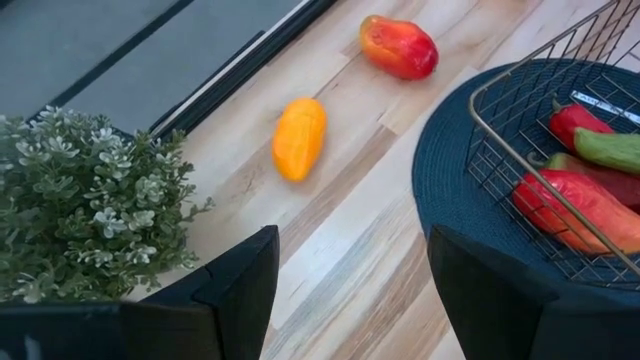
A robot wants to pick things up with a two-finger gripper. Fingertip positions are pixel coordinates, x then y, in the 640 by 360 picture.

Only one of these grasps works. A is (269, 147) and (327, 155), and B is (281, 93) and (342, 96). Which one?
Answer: A

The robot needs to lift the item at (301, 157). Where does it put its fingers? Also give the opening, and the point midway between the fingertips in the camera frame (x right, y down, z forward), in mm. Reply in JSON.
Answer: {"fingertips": [[269, 154], [334, 132]], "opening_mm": 86, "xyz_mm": [-27, -50, 407]}

